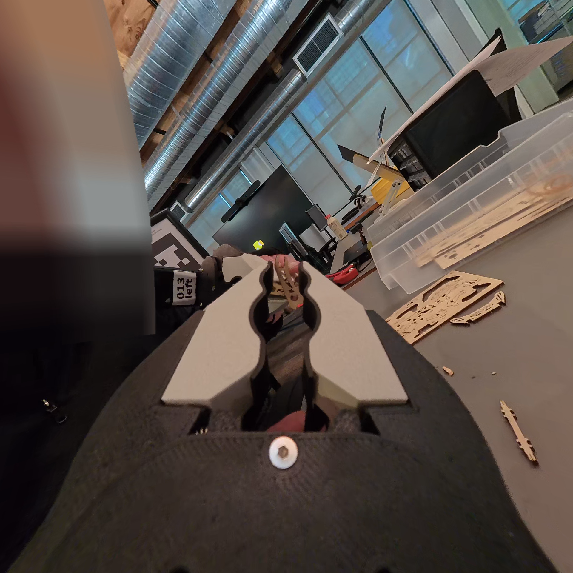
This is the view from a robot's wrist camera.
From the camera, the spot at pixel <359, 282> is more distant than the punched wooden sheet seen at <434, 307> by 12.0 in.
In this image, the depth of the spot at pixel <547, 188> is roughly 11.5 in.
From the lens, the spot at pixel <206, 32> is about 84.9 in away.
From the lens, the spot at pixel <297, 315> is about 137.7 in away.
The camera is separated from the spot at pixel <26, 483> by 6.8 in.
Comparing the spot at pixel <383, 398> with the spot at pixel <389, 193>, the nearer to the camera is the spot at pixel <383, 398>.
